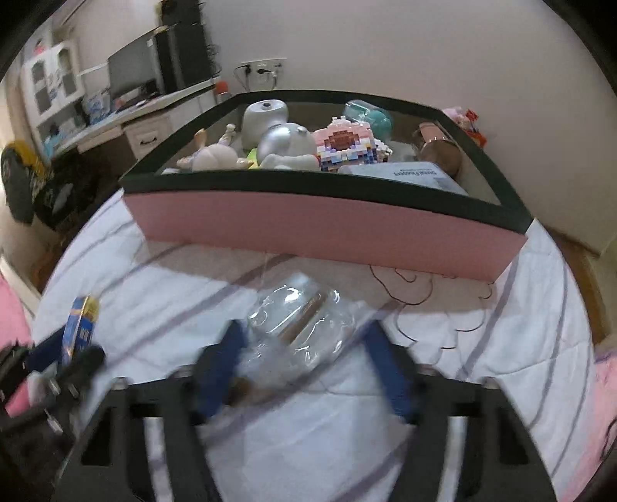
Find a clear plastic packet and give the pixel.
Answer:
(297,309)

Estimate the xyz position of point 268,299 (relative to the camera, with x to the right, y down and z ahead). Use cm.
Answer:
(-1.8, 1.8, 12.3)

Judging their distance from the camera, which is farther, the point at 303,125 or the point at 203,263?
the point at 303,125

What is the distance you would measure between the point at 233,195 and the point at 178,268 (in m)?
0.066

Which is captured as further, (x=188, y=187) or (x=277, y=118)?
(x=277, y=118)

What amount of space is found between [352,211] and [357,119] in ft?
0.503

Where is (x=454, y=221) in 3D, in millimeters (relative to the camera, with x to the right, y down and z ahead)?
(79, -22, 105)

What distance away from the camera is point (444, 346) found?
0.351 feet

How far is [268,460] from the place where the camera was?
78mm

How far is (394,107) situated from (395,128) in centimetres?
2.9

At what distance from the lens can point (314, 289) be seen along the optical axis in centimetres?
12.5

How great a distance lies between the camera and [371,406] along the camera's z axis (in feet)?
0.303

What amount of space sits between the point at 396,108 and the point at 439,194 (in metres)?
0.230

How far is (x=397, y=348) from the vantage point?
0.088m

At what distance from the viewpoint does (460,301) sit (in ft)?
0.403

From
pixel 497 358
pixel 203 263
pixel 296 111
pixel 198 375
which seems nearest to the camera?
pixel 198 375

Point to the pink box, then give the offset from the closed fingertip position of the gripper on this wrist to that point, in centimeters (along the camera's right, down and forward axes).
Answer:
(308, 220), offset (0.2, -6.0, -0.3)

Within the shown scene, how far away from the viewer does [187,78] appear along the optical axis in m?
0.776

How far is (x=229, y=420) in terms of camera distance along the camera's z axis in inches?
3.50
